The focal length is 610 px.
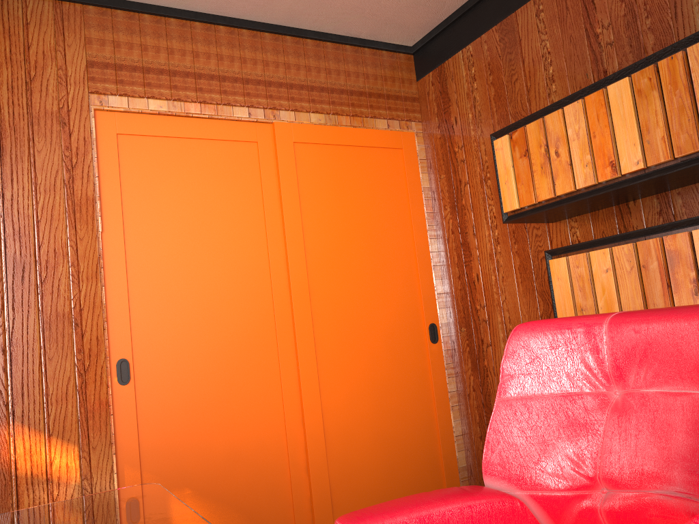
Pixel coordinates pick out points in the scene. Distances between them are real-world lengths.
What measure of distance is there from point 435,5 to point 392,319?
5.37ft

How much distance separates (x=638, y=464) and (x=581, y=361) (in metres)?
0.22

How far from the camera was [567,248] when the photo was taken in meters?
2.26

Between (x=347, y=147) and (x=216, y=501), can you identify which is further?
(x=347, y=147)

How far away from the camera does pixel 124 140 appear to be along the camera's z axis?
2.72 metres

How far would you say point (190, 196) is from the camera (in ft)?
9.26

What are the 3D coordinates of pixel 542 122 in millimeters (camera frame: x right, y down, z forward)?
(738, -534, 2315)

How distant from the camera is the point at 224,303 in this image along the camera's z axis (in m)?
2.82

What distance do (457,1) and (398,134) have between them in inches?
29.3

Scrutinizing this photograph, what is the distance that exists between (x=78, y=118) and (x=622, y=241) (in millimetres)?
2218

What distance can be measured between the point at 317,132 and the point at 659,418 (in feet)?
7.76

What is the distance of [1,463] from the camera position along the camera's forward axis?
226 centimetres

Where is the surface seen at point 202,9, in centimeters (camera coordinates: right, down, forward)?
(-70, -121, 289)

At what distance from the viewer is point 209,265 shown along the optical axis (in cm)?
281

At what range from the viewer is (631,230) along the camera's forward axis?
2.36 m

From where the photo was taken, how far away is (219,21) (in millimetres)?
2949

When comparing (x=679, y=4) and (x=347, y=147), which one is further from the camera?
(x=347, y=147)

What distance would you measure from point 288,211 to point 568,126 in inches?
54.4

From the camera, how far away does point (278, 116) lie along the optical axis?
306cm

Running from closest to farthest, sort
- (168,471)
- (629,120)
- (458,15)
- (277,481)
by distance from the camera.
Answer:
(629,120)
(168,471)
(277,481)
(458,15)

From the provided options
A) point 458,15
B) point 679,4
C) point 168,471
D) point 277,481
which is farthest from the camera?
point 458,15

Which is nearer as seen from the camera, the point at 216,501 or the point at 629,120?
the point at 629,120

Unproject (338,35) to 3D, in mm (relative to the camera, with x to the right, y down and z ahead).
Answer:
(-61, -1229, 3279)
